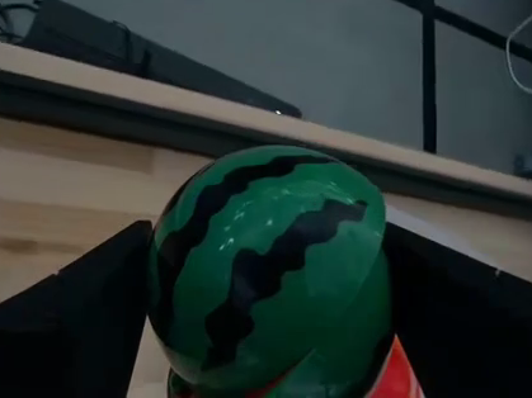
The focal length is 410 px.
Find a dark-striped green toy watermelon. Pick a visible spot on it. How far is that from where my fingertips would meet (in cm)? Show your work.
Where the fingertips would meet: pixel (265, 246), depth ≈ 11.0 cm
Dark-striped green toy watermelon: pixel (271, 304), depth ≈ 7.2 cm
Forward = object depth − fingertip depth = 7.2 − 11.0 = -3.8 cm
Right of the fingertips ≈ -0.2 cm
Down from the fingertips ≈ 0.4 cm
Straight-line distance = √(forward² + right² + down²) = √((-3.8)² + (-0.2)² + 0.4²) = 3.8 cm
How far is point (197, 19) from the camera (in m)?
1.261
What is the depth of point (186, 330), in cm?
7.7
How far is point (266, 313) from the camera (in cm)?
7.2
